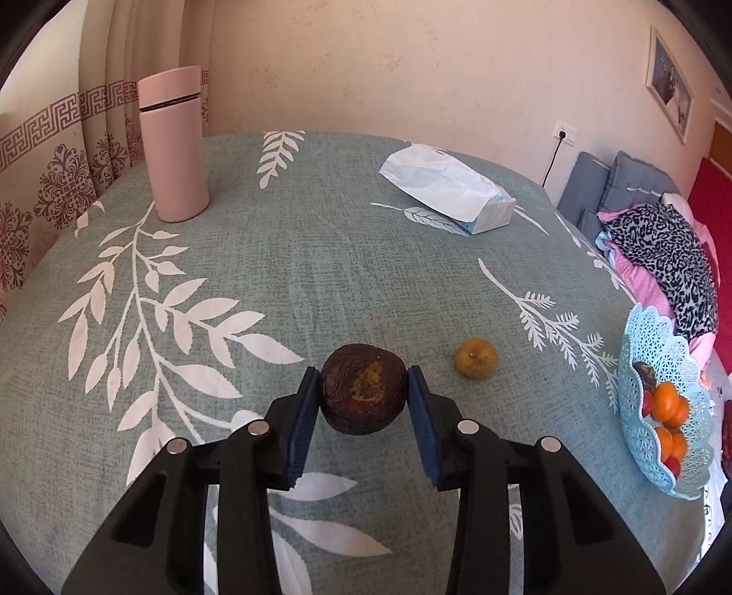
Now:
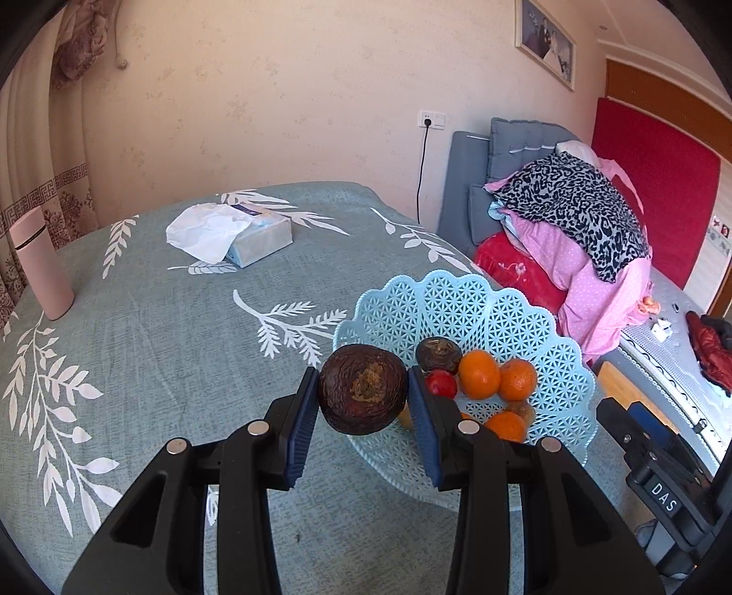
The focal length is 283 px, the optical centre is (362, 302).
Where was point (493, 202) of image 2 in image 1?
[602, 232]
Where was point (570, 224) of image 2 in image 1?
[666, 279]
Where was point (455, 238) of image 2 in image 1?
hidden
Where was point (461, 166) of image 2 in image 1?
[581, 187]
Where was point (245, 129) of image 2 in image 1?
[395, 85]
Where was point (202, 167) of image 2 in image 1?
[342, 109]
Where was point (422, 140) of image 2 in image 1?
[553, 150]
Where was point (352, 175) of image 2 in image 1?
hidden
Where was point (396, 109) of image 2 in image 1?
[538, 112]
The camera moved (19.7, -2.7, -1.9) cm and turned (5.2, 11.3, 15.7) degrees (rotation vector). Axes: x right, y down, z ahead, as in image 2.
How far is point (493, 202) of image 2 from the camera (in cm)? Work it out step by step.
Same point in image 1: (602, 232)
Lens distortion: too large to triangulate
Depth by eye ≈ 129.1 cm
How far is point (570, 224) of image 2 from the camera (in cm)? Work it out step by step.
Same point in image 1: (666, 279)
Lens distortion: too large to triangulate
Depth by eye ≈ 94.3 cm
